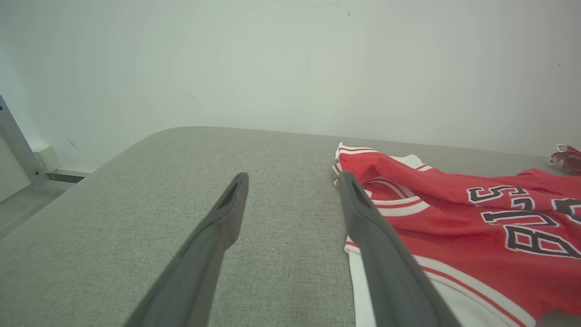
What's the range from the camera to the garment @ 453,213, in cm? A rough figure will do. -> 23 centimeters
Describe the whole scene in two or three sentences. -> A red garment with white trim and dark lettering outlined in white lies on a grey, fabric-like surface, with white material beside it. Two dark gripper fingers reach in from the bottom of the view. A plain pale wall stands behind the surface.
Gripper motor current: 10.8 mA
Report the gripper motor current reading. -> The gripper motor current is 10.8 mA.
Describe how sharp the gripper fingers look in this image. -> The gripper fingers look blurry and out of focus.
